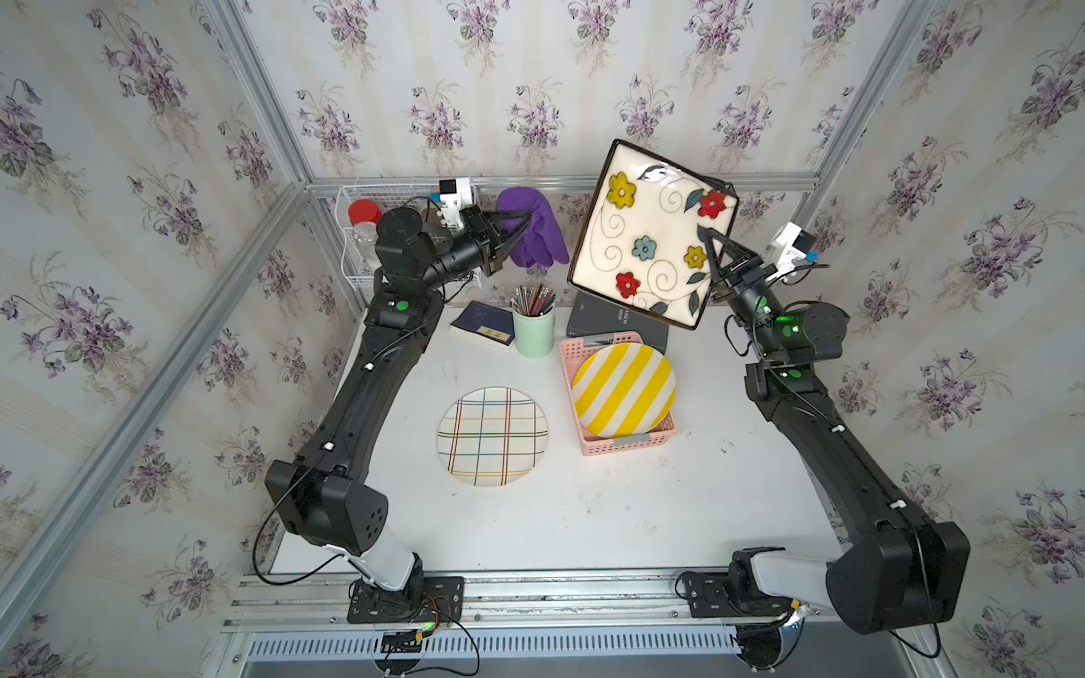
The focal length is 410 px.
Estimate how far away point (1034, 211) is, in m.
0.58
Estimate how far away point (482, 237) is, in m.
0.55
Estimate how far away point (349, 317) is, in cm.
121.4
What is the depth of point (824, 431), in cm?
49.8
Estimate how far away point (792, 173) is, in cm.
97.1
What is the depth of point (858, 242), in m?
0.90
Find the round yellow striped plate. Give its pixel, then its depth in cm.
(618, 391), 98.7 cm
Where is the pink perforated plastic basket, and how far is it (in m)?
(573, 349), 1.059 m
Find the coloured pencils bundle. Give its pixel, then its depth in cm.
(528, 301), 105.7 cm
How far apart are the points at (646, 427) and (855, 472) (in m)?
0.47
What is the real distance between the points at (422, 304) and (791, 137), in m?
0.90
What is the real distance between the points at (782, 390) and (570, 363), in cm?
60.0
